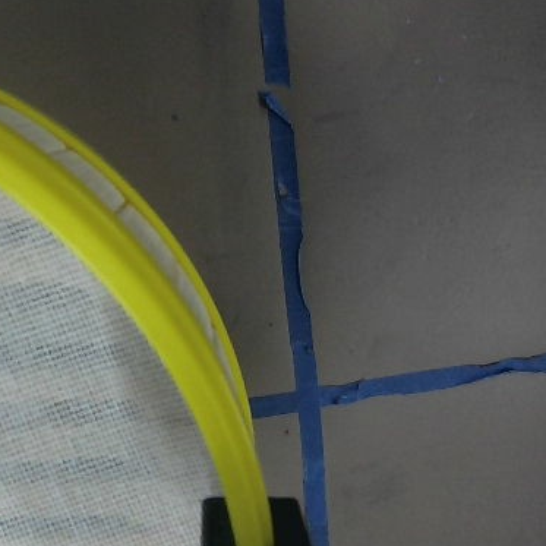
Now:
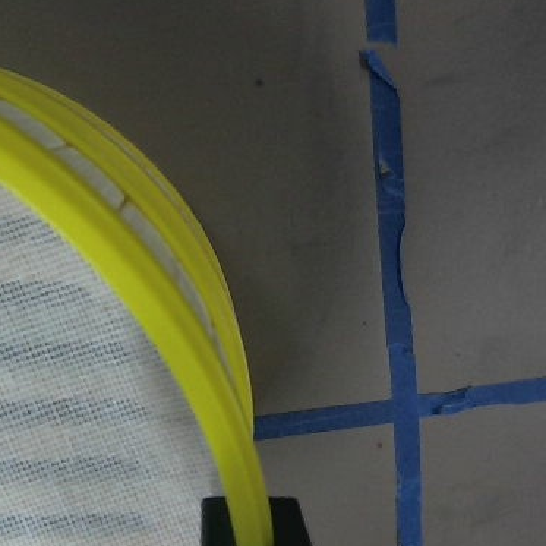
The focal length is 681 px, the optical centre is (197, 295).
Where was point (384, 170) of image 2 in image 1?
[283, 192]
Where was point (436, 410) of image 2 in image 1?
[335, 400]
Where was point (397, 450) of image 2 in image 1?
[302, 436]
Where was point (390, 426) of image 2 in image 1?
[295, 415]
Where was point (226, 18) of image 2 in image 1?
[145, 63]
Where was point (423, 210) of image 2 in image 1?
[317, 226]
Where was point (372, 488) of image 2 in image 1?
[281, 471]
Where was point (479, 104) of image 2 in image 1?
[361, 137]
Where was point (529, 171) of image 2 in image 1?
[405, 194]
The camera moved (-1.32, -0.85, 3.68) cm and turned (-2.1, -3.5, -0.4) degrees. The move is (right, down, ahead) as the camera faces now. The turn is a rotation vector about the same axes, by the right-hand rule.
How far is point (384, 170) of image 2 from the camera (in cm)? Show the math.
In image 1: (283, 192)
Lens distortion: small
With the camera's turn undone = (283, 192) rotated by (2.1, 3.5, 0.4) degrees = (327, 166)
Disparity in x = 327 - 384 = -57 px
Pixels from centre = 327 - 197 = 130 px
Depth = (focal length * move right - pixels from centre * move ahead) / disparity = (681 * (-1.32) - 130 * 3.68) / (-57) = (-898.92 - 478.4) / (-57) = -1377.32 / (-57) = 24.2 cm
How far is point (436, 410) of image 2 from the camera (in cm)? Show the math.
In image 1: (335, 400)
Lens distortion: small
With the camera's turn undone = (335, 400) rotated by (2.1, 3.5, 0.4) degrees = (377, 377)
Disparity in x = 377 - 436 = -59 px
Pixels from centre = 377 - 197 = 180 px
Depth = (focal length * move right - pixels from centre * move ahead) / disparity = (681 * (-1.32) - 180 * 3.68) / (-59) = (-898.92 - 662.4) / (-59) = -1561.32 / (-59) = 26.5 cm
